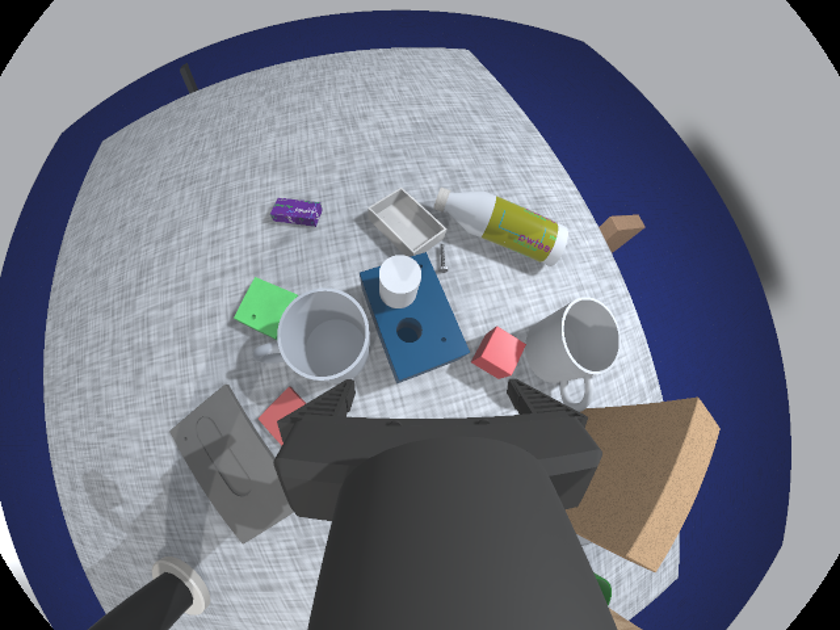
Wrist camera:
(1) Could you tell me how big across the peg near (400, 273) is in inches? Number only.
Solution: 1.5
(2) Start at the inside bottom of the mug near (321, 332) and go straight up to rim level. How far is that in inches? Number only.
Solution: 3.0
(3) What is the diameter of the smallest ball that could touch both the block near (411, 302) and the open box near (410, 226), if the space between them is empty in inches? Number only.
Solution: 0.5
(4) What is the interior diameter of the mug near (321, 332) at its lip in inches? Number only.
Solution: 3.0
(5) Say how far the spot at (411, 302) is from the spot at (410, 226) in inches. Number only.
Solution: 5.1
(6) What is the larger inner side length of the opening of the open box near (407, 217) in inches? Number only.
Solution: 3.2
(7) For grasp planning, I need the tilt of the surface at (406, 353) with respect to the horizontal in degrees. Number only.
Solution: 0
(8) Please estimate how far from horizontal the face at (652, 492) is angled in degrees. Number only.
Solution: 89
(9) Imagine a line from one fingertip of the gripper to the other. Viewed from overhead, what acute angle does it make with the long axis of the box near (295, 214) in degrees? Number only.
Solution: 9
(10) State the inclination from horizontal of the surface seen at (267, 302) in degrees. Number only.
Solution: 0
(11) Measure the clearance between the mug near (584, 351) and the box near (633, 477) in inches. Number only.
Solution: 0.5
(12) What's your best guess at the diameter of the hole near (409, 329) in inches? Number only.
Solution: 1.0
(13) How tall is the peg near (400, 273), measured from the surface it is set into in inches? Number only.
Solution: 1.6
